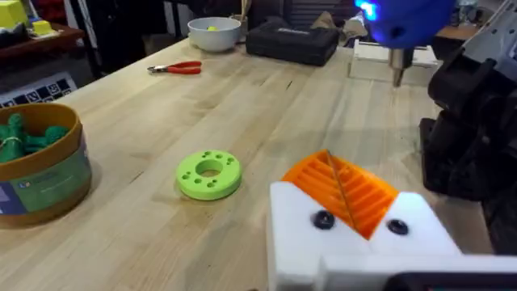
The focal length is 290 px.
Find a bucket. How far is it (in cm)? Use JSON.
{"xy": [39, 175], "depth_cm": 31.4}
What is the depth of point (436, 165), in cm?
43.8
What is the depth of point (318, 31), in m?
0.838
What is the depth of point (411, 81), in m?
0.698
